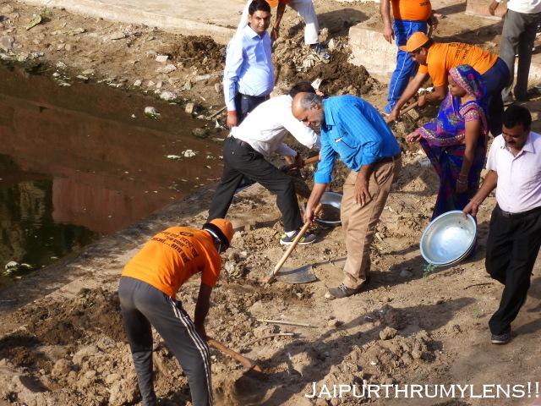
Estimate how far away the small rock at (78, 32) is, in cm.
1890.0
